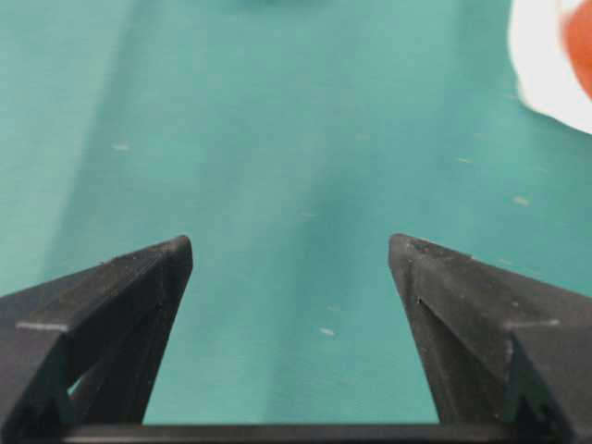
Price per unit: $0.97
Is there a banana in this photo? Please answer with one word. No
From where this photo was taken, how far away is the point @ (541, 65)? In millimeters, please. 275 mm
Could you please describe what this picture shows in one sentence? A dark gripper with two fingers is held over a blue-green surface with small pale marks, with part of a white and orange-red object visible in the top right corner and a dark shape at the top edge.
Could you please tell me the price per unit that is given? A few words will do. $0.97 per unit
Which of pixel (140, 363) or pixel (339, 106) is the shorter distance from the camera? pixel (140, 363)
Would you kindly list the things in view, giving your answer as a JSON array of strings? ["two dark gripper fingers", "blue-green surface with pale marks", "white and orange-red object, partly in view", "dark shape at the top edge"]
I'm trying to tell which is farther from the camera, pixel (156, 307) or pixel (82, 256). pixel (82, 256)
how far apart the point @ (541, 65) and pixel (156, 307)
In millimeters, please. 223 mm
